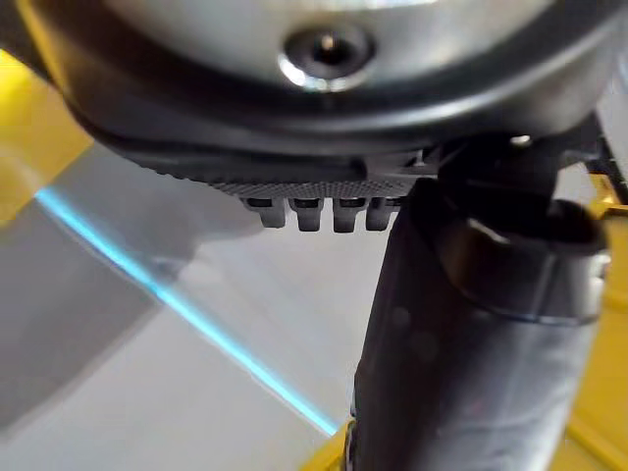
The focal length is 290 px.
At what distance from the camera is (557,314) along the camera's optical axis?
0.155ft

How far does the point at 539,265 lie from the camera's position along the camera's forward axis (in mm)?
46

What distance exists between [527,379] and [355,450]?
5.2cm

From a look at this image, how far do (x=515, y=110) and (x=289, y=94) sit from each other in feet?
0.114

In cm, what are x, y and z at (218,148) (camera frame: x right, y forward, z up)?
(-2.0, 5.3, 1.9)

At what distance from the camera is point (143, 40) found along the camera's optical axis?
42mm

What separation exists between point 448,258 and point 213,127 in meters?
0.046

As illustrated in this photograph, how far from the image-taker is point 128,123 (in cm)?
5.2

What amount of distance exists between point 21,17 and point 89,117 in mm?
17

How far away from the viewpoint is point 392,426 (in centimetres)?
6.3

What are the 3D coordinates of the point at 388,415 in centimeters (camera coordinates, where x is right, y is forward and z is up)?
(1.3, 6.4, -3.6)

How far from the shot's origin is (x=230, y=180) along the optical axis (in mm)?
68

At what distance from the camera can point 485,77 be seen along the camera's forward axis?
4.1 centimetres

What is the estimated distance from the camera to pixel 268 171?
0.061 metres

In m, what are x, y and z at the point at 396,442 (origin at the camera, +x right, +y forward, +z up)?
(0.015, 0.062, -0.040)

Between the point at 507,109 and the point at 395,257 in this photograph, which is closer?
the point at 507,109

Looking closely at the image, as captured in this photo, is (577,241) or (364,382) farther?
(364,382)

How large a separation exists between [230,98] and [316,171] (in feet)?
0.068

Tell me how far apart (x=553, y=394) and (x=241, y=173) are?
74mm

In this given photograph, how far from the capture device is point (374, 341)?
71mm
